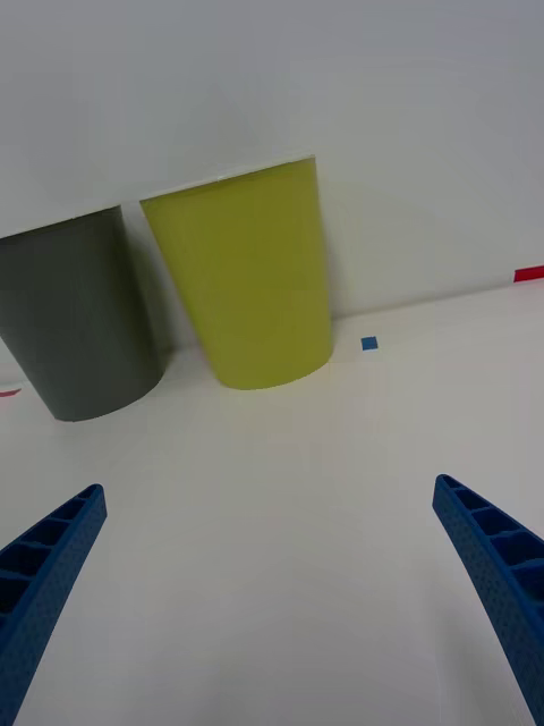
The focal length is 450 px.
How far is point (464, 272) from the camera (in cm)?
61.4
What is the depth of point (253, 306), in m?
0.458
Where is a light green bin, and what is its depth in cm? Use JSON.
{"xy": [256, 277], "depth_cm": 44.4}
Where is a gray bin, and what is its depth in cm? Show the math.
Location: (78, 311)
Edge pixels: (44, 227), (110, 412)
Apparent size = √((110 - 44)² + (412 - 227)²) = 196 px
Real size ≈ 22.4 cm
Distance from the camera = focal length × real size / apparent size = 450 × 22.4 / 196 = 51.4 cm
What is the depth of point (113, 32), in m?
0.500
